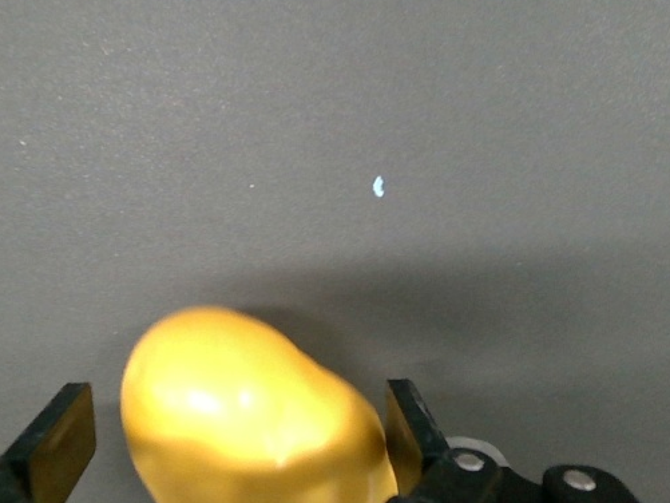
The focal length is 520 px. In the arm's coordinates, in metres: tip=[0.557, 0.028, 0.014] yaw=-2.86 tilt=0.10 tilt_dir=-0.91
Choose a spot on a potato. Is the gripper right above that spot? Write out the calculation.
Potato: pixel (250, 423)
Going straight down, the gripper lands at: (241, 417)
Offset right in the image ≈ 0.006 m
Offset up in the image ≈ 0.010 m
Image right, in the arm's axes = (cos(yaw), sin(yaw)) = (cos(-2.86), sin(-2.86)) = (-0.961, -0.278)
Image up, in the arm's axes = (-sin(yaw), cos(yaw)) = (0.278, -0.961)
Move = offset right × image right + offset up × image up = 0.006 × (-0.961, -0.278) + 0.010 × (0.278, -0.961) = (-0.003, -0.011) m
Target = tip + move = (0.557, 0.028) + (-0.003, -0.011) = (0.554, 0.017) m
Length of the move = √((-0.003)² + (-0.011)²) = 0.011 m
Lined up (within 0.02 m)? 0.011 < 0.02, so yes
